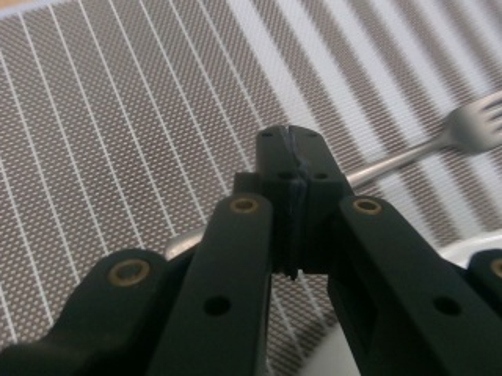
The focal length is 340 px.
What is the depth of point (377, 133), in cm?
15.2
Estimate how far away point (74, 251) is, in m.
0.126
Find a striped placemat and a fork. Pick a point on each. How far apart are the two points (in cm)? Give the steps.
Striped placemat: at (105, 97), depth ≈ 14.3 cm
Fork: at (488, 121), depth ≈ 15.8 cm
Offset across the image ≈ 17.2 cm
Depth offset = 15.8 − 14.3 = 1.5 cm
Total distance = √(offset across the image² + depth offset²) = √(17.2² + 1.5²) = 17.3 cm
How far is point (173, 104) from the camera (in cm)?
14.5
